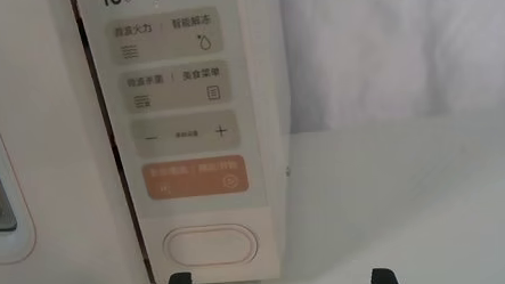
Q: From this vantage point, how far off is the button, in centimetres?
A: The button is at a depth of 26.7 centimetres.
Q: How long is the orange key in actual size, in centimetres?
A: The longest measurement of the orange key is around 5.8 centimetres.
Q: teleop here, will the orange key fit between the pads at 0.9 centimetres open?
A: No.
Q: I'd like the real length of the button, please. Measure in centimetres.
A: Based on the photo, the length of the button is estimated at 5.6 centimetres.
